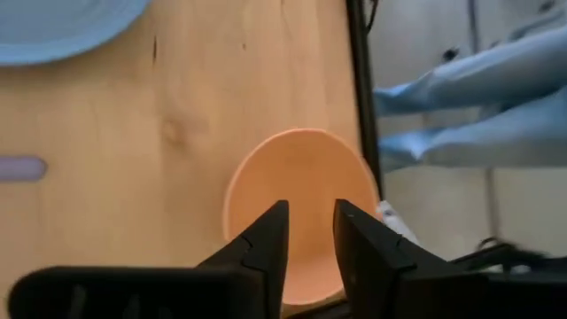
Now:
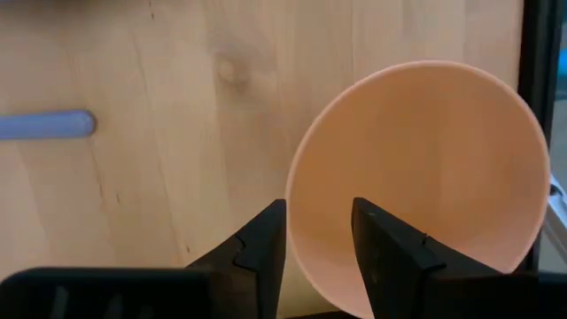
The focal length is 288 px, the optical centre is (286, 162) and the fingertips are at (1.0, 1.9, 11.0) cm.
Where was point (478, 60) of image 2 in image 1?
[336, 132]
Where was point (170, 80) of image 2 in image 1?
[122, 136]
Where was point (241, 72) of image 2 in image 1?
[181, 134]
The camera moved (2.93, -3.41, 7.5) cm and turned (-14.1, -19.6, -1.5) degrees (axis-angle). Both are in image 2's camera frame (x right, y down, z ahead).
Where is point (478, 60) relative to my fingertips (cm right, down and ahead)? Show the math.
Match in image 1: (336, 132)
Lens distortion: small, but the point shifts too little to triangulate reliably
Depth by eye ≈ 22.1 cm
Right of the camera ≈ 15.0 cm
Down from the camera ≈ -7.9 cm
Offset = (right, down, depth) - fingertips = (15.0, -7.9, 22.1) - (1.0, 1.9, 11.0) = (14.0, -9.8, 11.1) cm
Between the fingers? no
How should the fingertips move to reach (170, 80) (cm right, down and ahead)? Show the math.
Match in image 1: (122, 136)
Lens distortion: small
Corrected for the turn = (122, 136) rotated by (14.1, 19.6, 1.5) degrees = (232, 66)
Shift in x = 232 - 170 = 62 px
Pixels from centre = 232 - 286 = -54 px
Depth = (focal length × move right - pixels from centre × move ahead) / shift = (288 × 2.93 - (-54) × 7.5) / 62 = (843.84 - (-405)) / 62 = 1248.84 / 62 = 20.1 cm
Right of the camera = (x - centre x) × depth / focal length = (170 - 286) × 20.1 / 288 = -8.1 cm
Down from the camera = (y - centre y) × depth / focal length = (80 - 162) × 20.1 / 288 = -5.7 cm
Offset = (right, down, depth) - fingertips = (-8.1, -5.7, 20.1) - (1.0, 1.9, 11.0) = (-9.1, -7.6, 9.1) cm
Between the fingers? no
